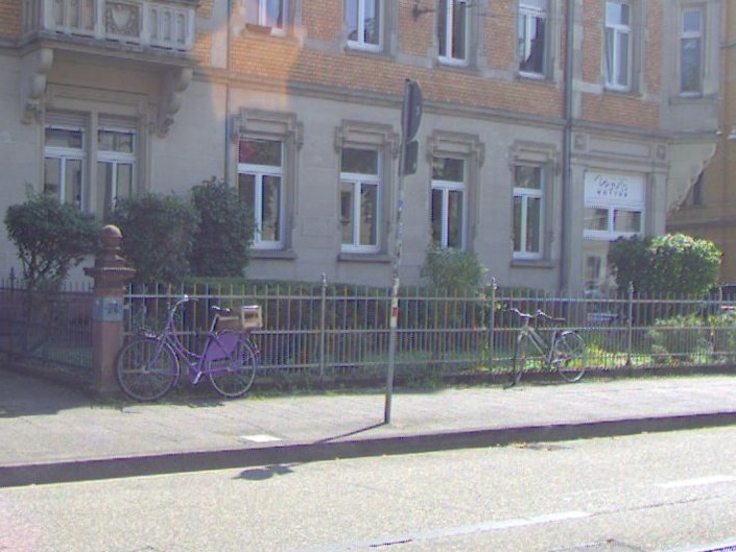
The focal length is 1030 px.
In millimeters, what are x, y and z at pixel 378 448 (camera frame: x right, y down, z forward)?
(65, 1591, 10081)

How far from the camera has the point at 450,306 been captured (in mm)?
15715

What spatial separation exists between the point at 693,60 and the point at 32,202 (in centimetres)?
1941

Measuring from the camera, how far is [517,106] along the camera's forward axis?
79.4 feet

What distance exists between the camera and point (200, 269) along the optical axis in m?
17.8

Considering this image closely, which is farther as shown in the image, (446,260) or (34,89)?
(34,89)

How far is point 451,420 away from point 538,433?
1101 mm

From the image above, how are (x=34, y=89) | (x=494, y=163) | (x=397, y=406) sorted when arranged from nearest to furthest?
(x=397, y=406)
(x=34, y=89)
(x=494, y=163)

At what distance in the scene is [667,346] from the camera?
736 inches

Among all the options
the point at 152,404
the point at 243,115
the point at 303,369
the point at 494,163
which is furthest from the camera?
the point at 494,163

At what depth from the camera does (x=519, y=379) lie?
14.7 metres

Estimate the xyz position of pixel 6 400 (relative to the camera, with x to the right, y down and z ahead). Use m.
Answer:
(-3.74, 1.25, 10.20)

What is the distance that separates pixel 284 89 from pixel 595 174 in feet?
31.0

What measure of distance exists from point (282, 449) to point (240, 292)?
380cm

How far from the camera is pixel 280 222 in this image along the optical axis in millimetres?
20271

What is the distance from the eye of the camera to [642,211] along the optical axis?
1076 inches

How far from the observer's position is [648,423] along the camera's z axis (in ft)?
42.3

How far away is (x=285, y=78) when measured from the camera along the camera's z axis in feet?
65.6

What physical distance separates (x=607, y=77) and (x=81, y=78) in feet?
46.7

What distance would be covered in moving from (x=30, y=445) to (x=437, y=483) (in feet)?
11.1

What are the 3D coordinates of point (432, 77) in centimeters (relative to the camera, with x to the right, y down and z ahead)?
(129, -407, 2264)

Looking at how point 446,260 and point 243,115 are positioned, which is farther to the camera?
point 243,115

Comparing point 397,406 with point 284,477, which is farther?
point 397,406
